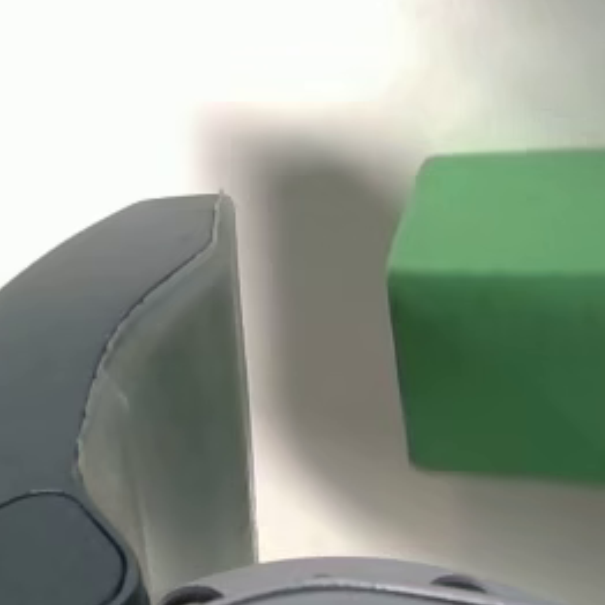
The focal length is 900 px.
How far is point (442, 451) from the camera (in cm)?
14.3
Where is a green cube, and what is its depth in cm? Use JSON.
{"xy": [532, 257], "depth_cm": 12.7}
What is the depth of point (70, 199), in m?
0.20
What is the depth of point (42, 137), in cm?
19.0
